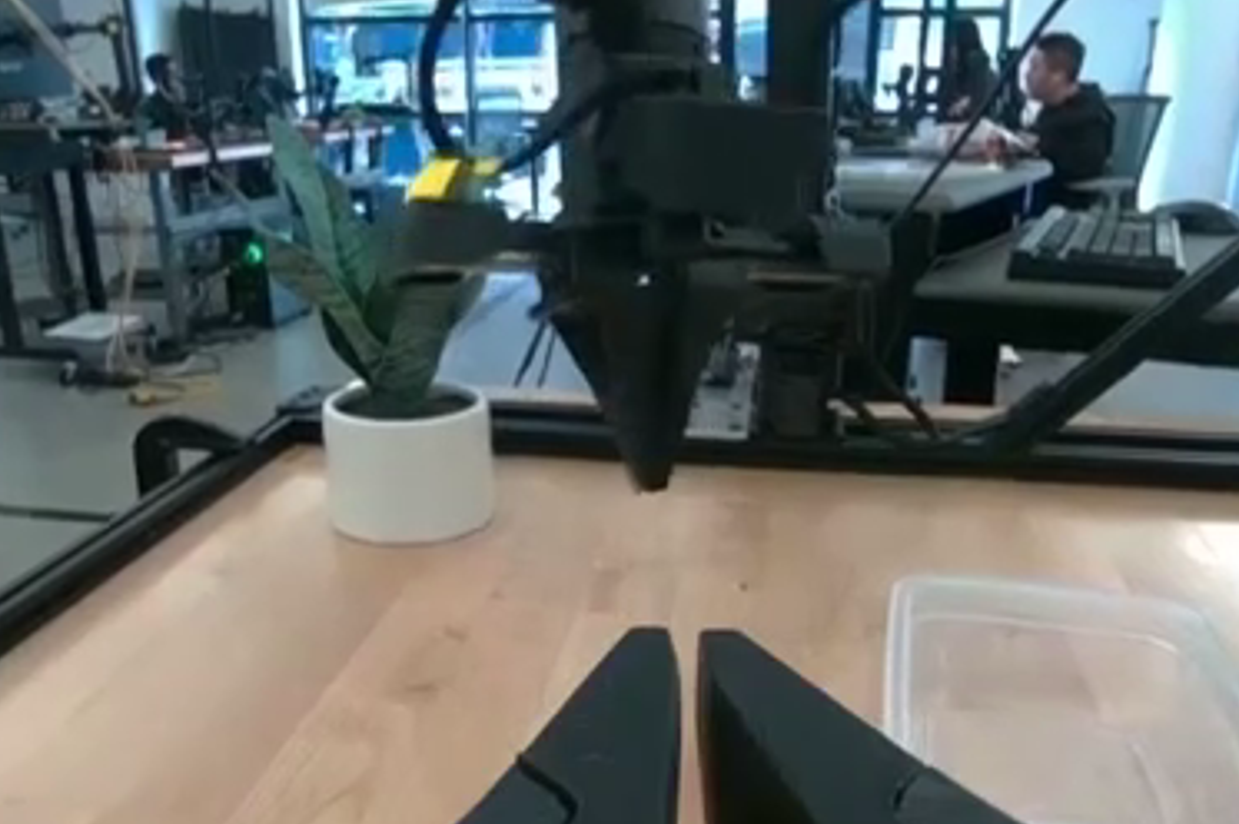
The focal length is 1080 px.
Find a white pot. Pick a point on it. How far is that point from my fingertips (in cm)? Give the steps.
Where the fingertips would meet: at (696, 686), depth ≈ 11.0 cm
White pot: at (413, 486), depth ≈ 59.6 cm
Forward = object depth - fingertip depth = 59.6 - 11.0 = 48.6 cm
Right of the fingertips ≈ -11.1 cm
Down from the fingertips ≈ -2.6 cm
Total distance = √(forward² + right² + down²) = √(48.6² + (-11.1)² + (-2.6)²) = 49.9 cm
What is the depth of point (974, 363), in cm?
104.8
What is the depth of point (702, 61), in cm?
37.3
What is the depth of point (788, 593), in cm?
54.7
